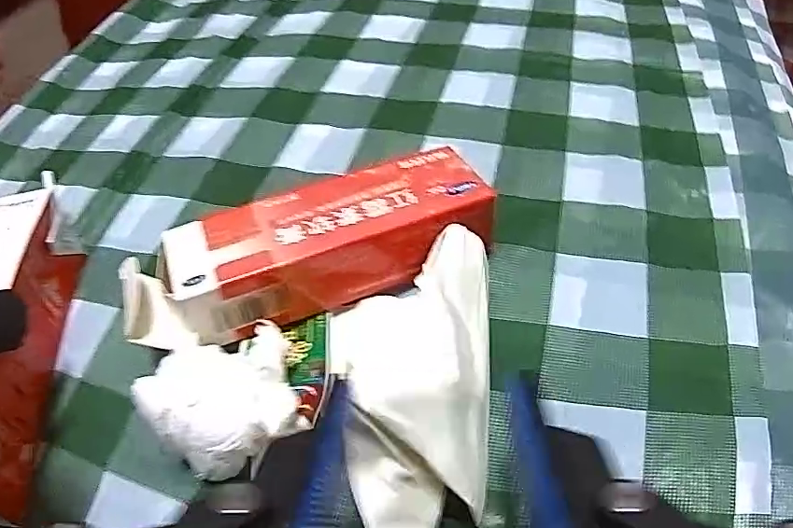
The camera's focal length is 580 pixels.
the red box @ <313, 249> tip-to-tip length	10.3 centimeters
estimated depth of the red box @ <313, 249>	16.3 centimeters
